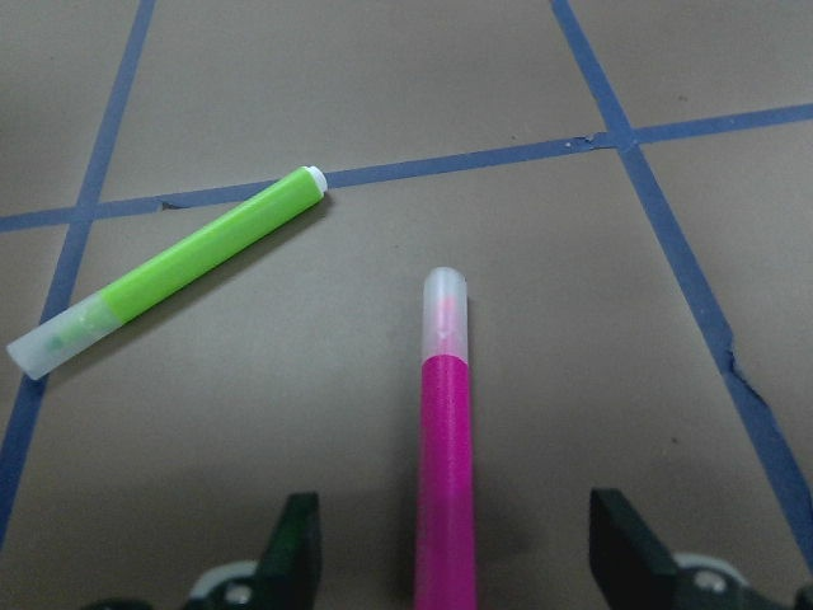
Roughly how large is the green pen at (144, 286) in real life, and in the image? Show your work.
Actual size ~ 13.2 cm
Edge pixels: (18, 364), (324, 176)
Size in the image = sqrt((324 - 18)**2 + (364 - 176)**2) = 359 px
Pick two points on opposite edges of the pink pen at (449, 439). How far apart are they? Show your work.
Actual size ~ 1.5 cm
Edge pixels: (421, 439), (470, 439)
Size in the image = 470 - 421 = 49 px
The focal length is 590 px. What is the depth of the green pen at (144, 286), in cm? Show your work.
Distance from the camera = focal length * actual size / size in the image = 590 * 13.2 / 359 = 21.7 cm
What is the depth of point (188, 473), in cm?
19.0
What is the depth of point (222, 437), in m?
0.196
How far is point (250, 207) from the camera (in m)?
0.235
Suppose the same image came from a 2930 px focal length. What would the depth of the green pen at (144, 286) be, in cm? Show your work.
Distance from the camera = focal length * actual size / size in the image = 2930 * 13.2 / 359 = 107.7 cm
